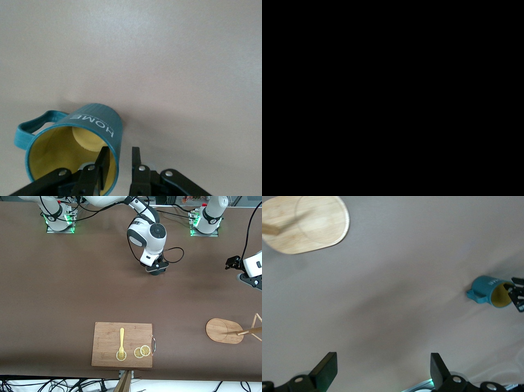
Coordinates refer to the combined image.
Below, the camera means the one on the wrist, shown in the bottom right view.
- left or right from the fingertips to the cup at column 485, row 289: Right
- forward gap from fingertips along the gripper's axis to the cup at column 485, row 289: 30 centimeters
